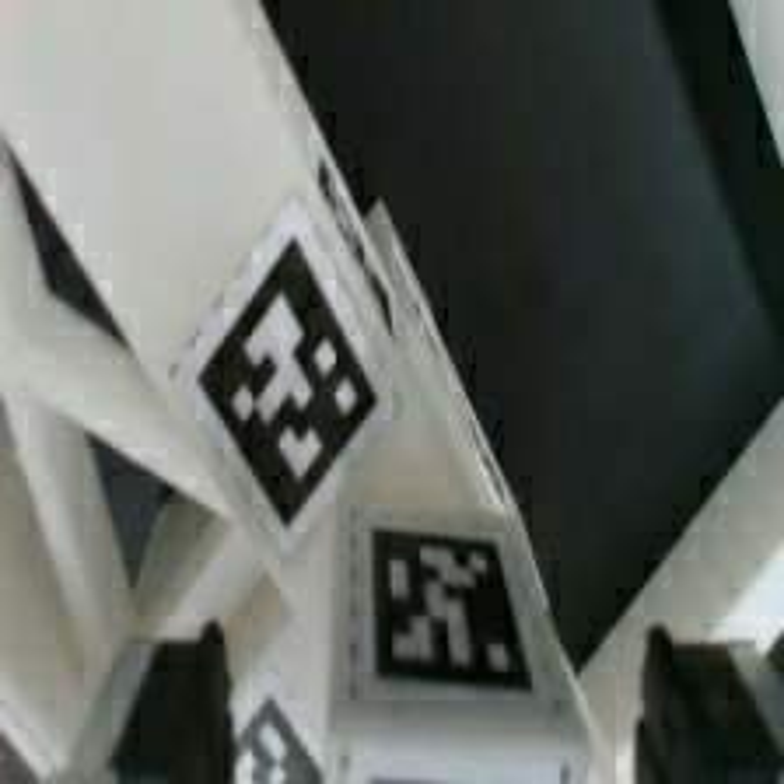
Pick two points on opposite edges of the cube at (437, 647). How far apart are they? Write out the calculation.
Physical span ≈ 2.7 cm
Edges: (334, 647), (558, 647)
Span in pixels = 558 − 334 = 224 px
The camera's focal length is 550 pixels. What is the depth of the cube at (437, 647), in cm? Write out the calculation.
Distance = focal length × physical span ÷ span in pixels = 550 × 2.7 ÷ 224 = 6.6 cm
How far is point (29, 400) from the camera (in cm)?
9.4
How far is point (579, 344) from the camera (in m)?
0.199
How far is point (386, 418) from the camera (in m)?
0.092
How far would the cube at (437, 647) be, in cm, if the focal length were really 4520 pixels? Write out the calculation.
Distance = focal length × physical span ÷ span in pixels = 4520 × 2.7 ÷ 224 = 54.5 cm
